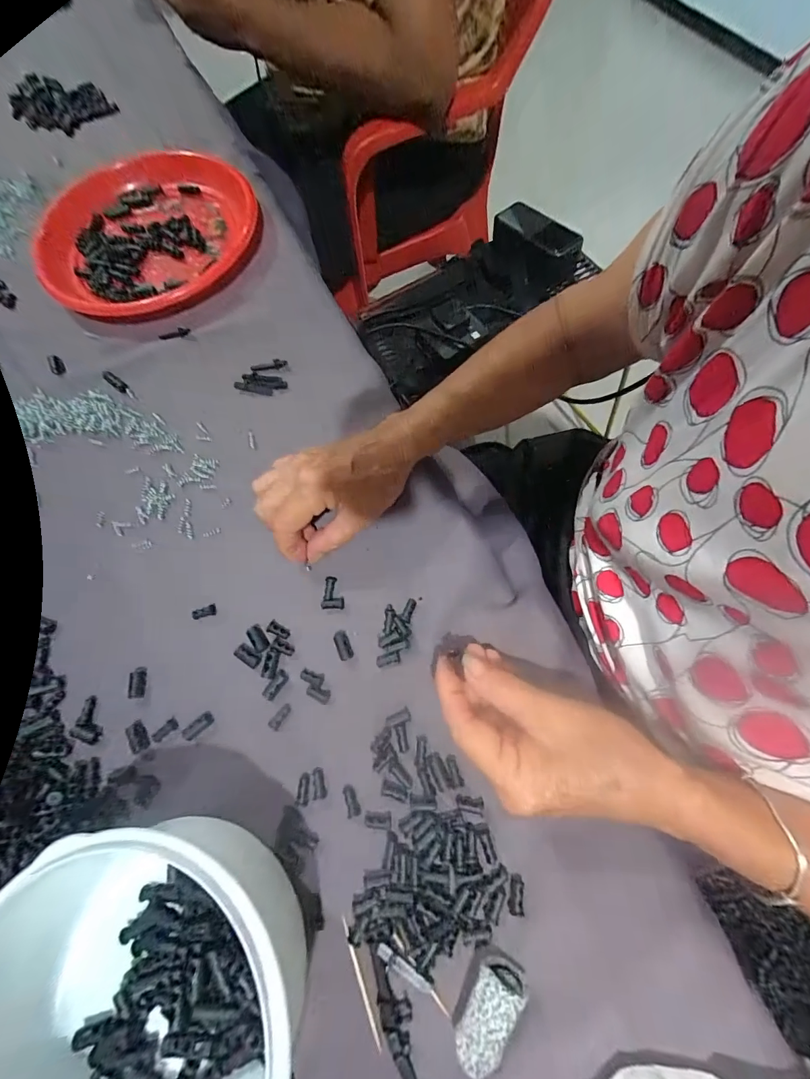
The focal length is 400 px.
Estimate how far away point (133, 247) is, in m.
0.397
